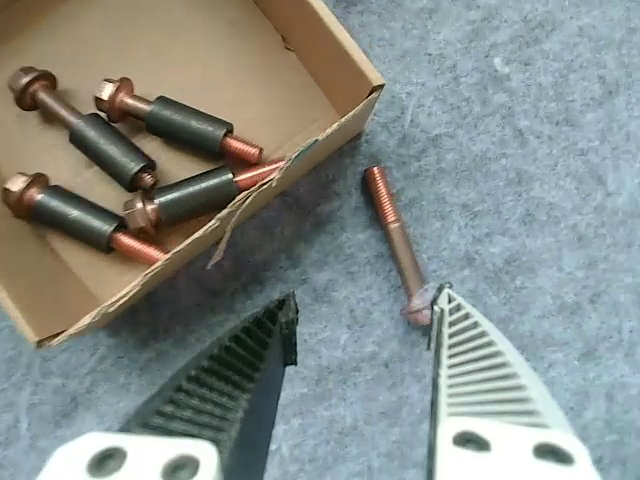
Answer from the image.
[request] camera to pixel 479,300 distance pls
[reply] 21.1 centimeters.
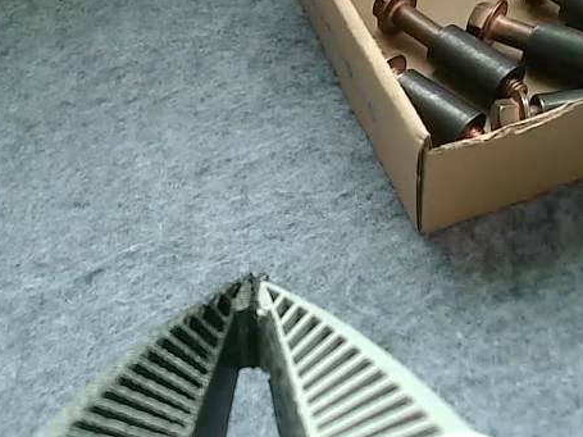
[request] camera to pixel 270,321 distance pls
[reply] 11.5 centimeters.
